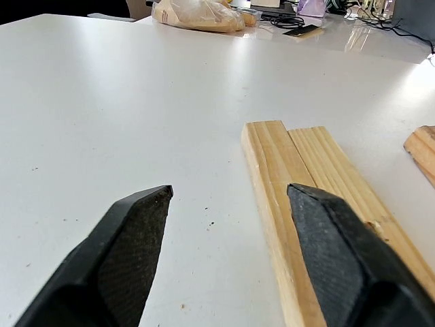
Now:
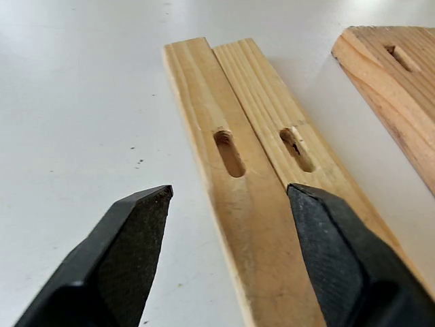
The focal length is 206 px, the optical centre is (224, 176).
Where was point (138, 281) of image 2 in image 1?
on the gripper
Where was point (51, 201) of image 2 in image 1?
hidden
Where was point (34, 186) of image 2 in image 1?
hidden
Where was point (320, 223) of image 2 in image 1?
on the gripper
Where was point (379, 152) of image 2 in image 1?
out of view
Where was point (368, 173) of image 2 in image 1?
out of view
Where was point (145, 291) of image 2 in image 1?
on the gripper
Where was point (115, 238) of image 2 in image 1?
on the gripper
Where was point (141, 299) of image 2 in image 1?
on the gripper
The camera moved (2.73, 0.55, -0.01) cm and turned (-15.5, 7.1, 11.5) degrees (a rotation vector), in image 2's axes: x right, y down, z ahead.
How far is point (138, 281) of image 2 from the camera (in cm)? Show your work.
Match in image 1: it moves with the camera, so can't triangulate
Depth by eye ≈ 6.8 cm
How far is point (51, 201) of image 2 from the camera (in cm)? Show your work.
Match in image 1: hidden, so can't triangulate
Depth by eye ≈ 11.4 cm
